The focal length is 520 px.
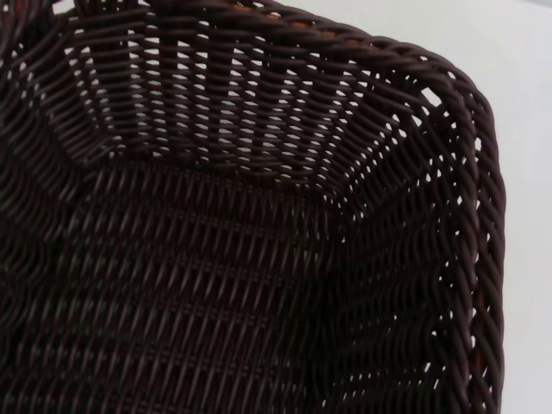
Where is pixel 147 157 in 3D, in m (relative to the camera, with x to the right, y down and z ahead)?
(-0.074, -0.028, 0.288)

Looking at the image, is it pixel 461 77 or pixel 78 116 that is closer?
pixel 461 77

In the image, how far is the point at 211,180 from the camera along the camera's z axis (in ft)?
0.946

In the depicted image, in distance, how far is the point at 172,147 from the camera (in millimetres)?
284

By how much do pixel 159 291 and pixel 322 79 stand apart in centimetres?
12.7

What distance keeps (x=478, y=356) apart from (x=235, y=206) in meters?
0.154

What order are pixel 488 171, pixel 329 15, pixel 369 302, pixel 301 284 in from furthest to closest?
pixel 329 15 → pixel 301 284 → pixel 369 302 → pixel 488 171

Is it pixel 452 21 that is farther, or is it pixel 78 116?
pixel 452 21

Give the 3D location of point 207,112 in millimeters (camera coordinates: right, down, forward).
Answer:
(-37, -48, 261)

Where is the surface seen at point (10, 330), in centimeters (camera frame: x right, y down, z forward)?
(-12.1, 5.5, 23.6)

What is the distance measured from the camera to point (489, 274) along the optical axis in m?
0.178

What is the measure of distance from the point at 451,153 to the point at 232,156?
119mm

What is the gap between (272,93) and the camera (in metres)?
0.245

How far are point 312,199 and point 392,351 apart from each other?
0.111 metres

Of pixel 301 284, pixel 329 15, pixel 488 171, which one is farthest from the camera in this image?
pixel 329 15

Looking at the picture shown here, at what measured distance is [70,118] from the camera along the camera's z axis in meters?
0.251

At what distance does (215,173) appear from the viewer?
0.951 ft

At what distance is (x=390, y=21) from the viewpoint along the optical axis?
37.8cm

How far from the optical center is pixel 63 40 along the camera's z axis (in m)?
0.223

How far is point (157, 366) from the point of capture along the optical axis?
239 mm

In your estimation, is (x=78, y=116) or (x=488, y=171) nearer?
(x=488, y=171)

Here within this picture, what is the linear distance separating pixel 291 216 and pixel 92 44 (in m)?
0.129

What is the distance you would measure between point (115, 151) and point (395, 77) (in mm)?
155
